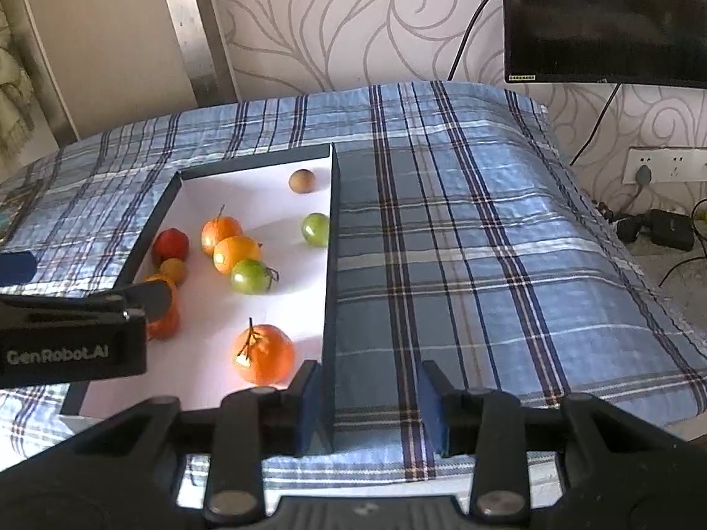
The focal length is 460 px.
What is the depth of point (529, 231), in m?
0.37
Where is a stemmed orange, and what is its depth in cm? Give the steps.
Pixel: (264, 354)
Opposite edges: (246, 381), (283, 331)
Span in pixels = √((283 - 246)² + (381 - 331)²) = 62 px
Actual span ≈ 3.9 cm
Distance from the camera = focal length · actual span / span in pixels = 460 · 3.9 / 62 = 28.9 cm
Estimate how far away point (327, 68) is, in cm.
73.0
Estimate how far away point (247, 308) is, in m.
0.34
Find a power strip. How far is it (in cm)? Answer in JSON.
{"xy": [682, 166], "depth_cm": 80.8}
